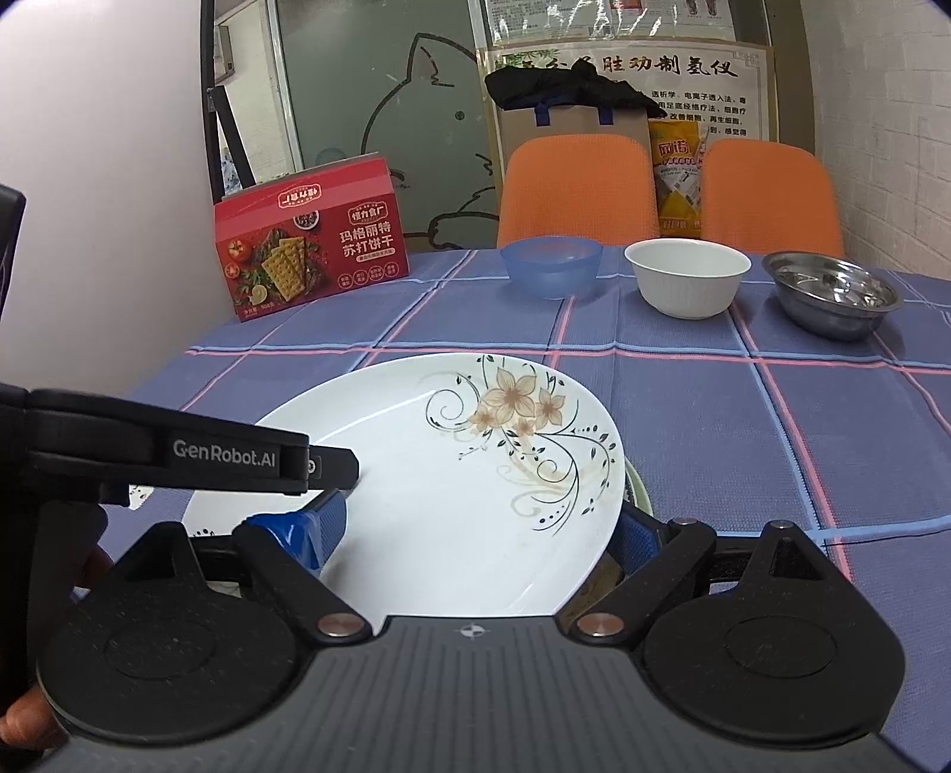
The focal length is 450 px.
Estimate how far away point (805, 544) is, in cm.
7.1
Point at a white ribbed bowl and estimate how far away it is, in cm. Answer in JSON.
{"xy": [685, 277], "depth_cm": 31.0}
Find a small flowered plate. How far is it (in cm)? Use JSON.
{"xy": [483, 505], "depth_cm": 15.7}
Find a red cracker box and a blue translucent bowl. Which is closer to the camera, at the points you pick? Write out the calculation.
Red cracker box: at (318, 232), depth: about 48.6 cm
Blue translucent bowl: at (546, 267), depth: about 38.1 cm
Depths: 38.1 < 48.6
Closer to the camera: blue translucent bowl
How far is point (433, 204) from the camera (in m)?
1.55
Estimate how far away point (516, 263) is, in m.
0.40
